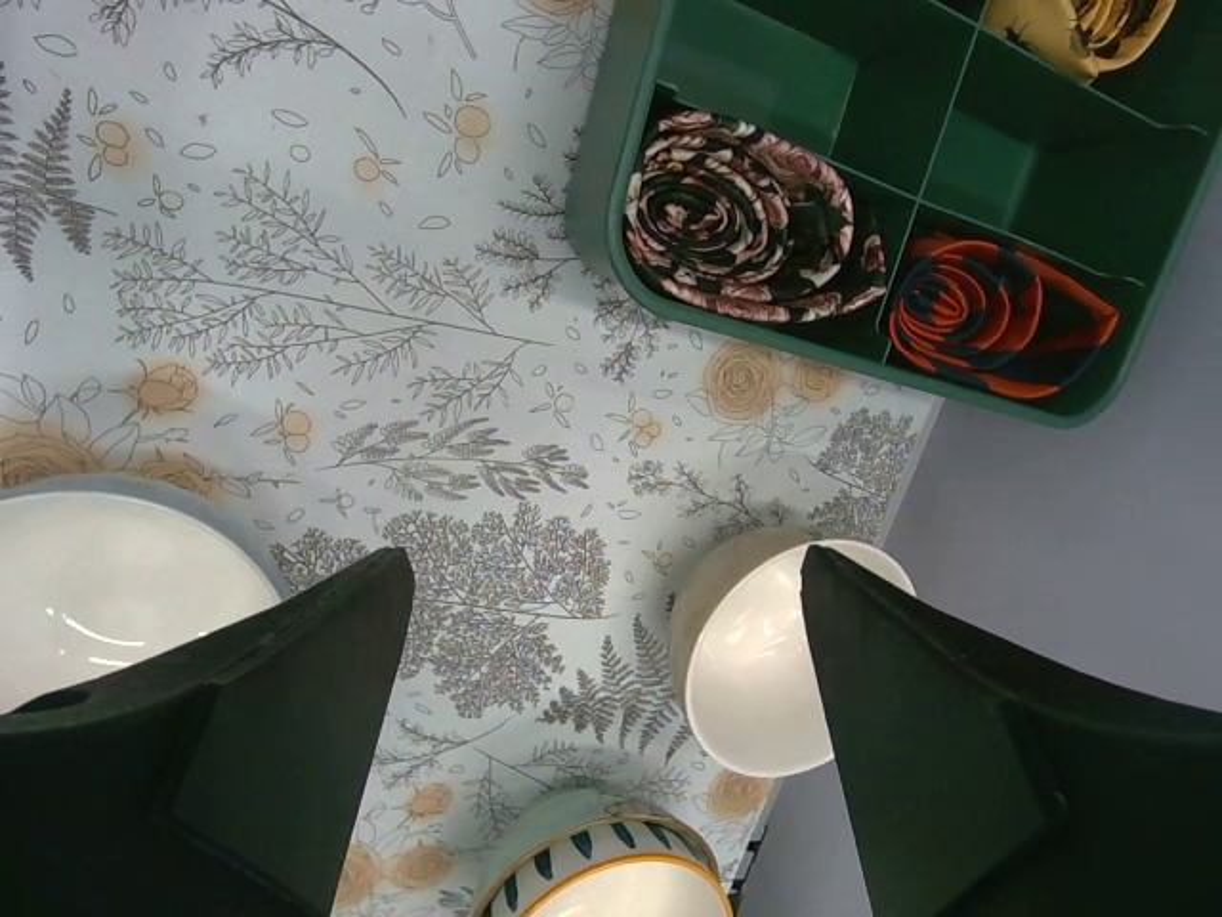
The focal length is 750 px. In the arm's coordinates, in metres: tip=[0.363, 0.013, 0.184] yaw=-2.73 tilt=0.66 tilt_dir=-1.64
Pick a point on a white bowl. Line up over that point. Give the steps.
White bowl: at (739, 650)
Going straight down, the gripper lands at: (468, 398)
Gap right in the image: about 0.127 m
Gap up in the image: about -0.136 m
Image right, in the arm's axes = (cos(yaw), sin(yaw)) = (cos(-2.73), sin(-2.73)) = (-0.916, -0.400)
Image up, in the arm's axes = (-sin(yaw), cos(yaw)) = (0.400, -0.916)
Move = gap right * image right + gap up * image up = 0.127 * (-0.916, -0.400) + (-0.136) * (0.400, -0.916) = (-0.171, 0.074) m
New position = tip + move = (0.363, 0.013) + (-0.171, 0.074) = (0.192, 0.087) m
Distance to move = sqrt((-0.171)^2 + 0.074^2) = 0.186 m
Lined up to begin with (within 0.02 m)? 0.186 >= 0.02, so no
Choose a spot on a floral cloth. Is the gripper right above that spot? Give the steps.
Floral cloth: at (745, 228)
Going straight down, the gripper lands at: (468, 398)
Gap right in the image: about 0.101 m
Gap up in the image: about 0.066 m
Image right, in the arm's axes = (cos(yaw), sin(yaw)) = (cos(-2.73), sin(-2.73)) = (-0.916, -0.400)
Image up, in the arm's axes = (-sin(yaw), cos(yaw)) = (0.400, -0.916)
Move = gap right * image right + gap up * image up = 0.101 * (-0.916, -0.400) + 0.066 * (0.400, -0.916) = (-0.066, -0.101) m
New position = tip + move = (0.363, 0.013) + (-0.066, -0.101) = (0.297, -0.088) m
Distance to move = sqrt((-0.066)^2 + (-0.101)^2) = 0.121 m
Lined up (within 0.02 m)? 0.121 >= 0.02, so no
